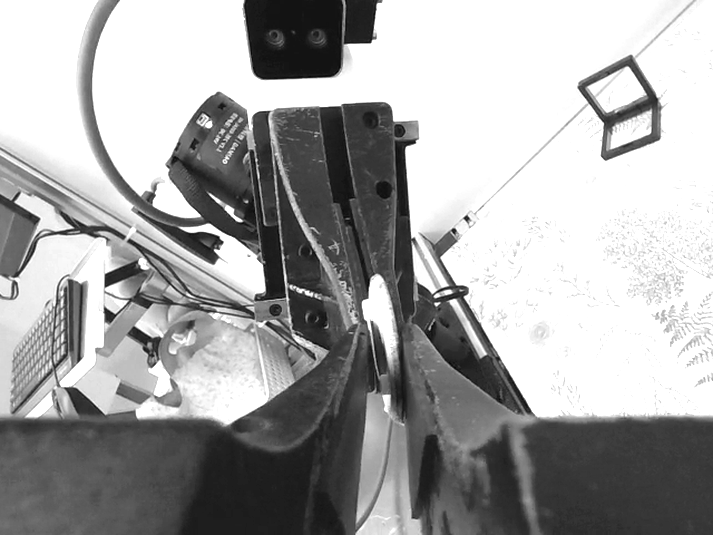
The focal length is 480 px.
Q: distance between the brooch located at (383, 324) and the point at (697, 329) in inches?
15.2 in
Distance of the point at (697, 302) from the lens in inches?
16.1 in
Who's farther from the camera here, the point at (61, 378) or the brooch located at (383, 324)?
the point at (61, 378)
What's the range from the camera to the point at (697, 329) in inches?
15.6 in
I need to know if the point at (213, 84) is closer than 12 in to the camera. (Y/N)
N
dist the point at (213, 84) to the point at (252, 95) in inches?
20.8 in
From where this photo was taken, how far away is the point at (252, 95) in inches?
8.8 in
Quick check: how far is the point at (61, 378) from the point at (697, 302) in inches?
31.2 in
